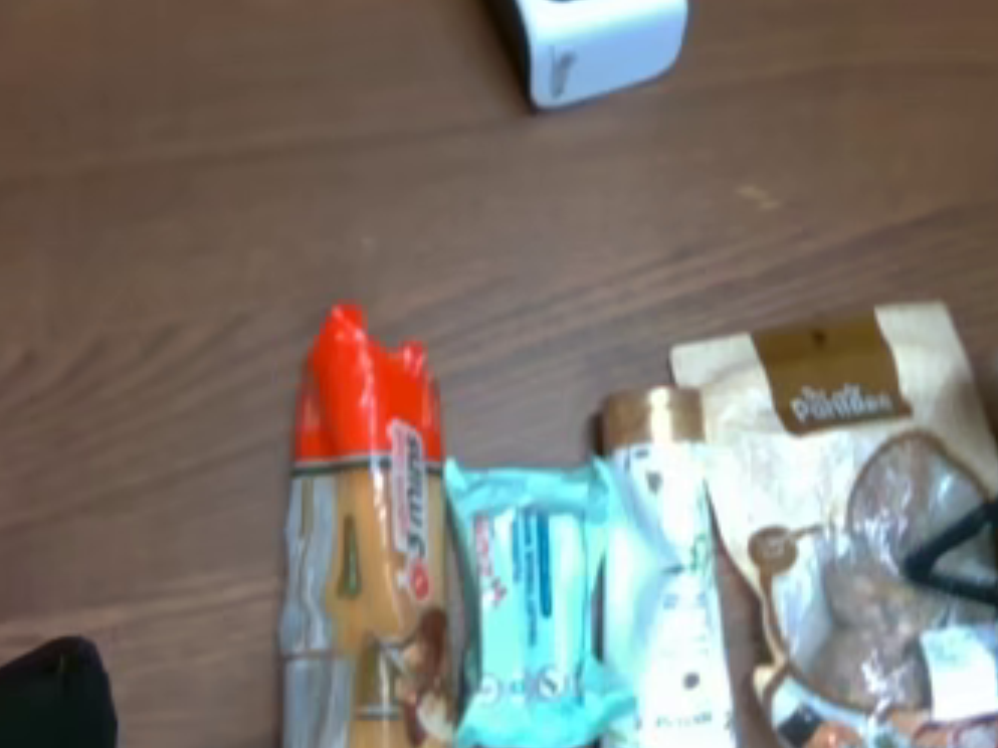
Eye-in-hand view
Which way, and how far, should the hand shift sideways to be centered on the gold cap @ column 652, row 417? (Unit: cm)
1.7 cm right
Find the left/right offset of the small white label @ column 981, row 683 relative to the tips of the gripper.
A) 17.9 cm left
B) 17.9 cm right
B)
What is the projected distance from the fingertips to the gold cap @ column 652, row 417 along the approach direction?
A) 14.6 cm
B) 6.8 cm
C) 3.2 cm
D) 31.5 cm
D)
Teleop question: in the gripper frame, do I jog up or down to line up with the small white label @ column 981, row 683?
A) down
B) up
A)
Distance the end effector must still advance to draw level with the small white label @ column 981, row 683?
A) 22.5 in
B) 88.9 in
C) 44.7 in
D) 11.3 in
D)
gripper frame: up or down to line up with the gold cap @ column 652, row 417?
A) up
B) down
B)
